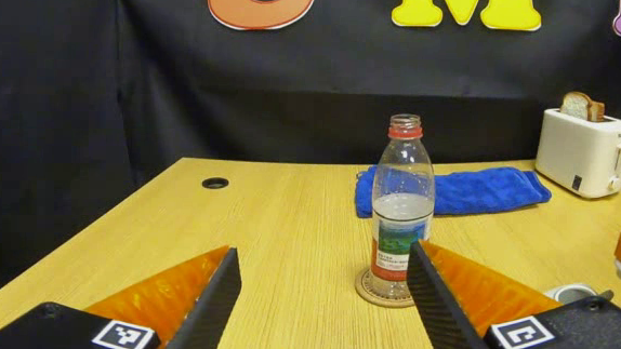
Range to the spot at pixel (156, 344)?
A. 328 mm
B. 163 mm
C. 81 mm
C
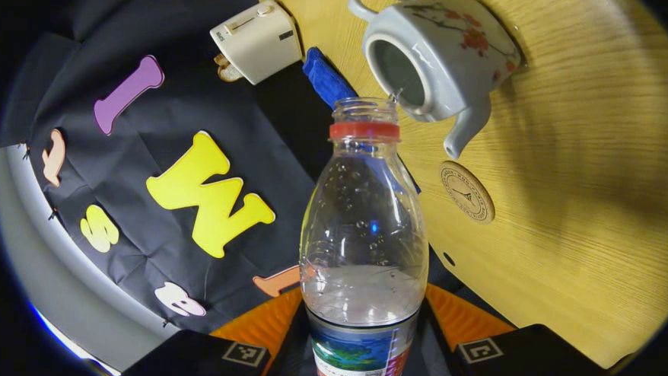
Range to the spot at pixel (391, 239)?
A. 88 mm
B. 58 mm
A
